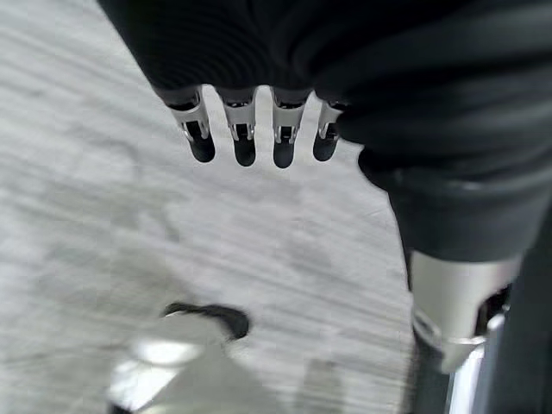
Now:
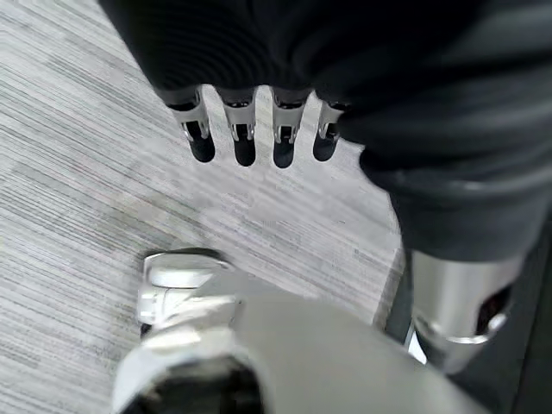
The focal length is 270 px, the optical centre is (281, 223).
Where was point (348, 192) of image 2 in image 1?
[376, 213]
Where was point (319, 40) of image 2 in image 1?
on the gripper
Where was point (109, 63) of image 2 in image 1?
[128, 123]
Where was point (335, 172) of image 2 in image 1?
[361, 196]
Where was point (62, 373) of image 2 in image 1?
out of view
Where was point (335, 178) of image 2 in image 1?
[361, 202]
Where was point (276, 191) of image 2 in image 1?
[310, 225]
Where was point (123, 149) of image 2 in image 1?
[159, 211]
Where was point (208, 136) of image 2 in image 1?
on the gripper
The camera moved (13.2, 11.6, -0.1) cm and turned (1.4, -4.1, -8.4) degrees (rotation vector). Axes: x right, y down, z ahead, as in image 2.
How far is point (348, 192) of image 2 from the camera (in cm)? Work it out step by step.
Match in image 1: (376, 213)
Lens distortion: small
Without the rotation = (376, 213) rotated by (-1.4, 4.1, 8.4) degrees = (398, 235)
Disparity in x = 398 - 348 = 50 px
Pixels from centre = 398 - 281 = 117 px
Depth = (focal length × move right - pixels from centre × move ahead) / disparity = (270 × 13.2 - 117 × (-0.1)) / 50 = (3564 - (-11.7)) / 50 = 3575.7 / 50 = 71.5 cm
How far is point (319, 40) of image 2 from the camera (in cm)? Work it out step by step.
Match in image 1: it moves with the camera, so can't triangulate
Estimated depth ≈ 5.1 cm
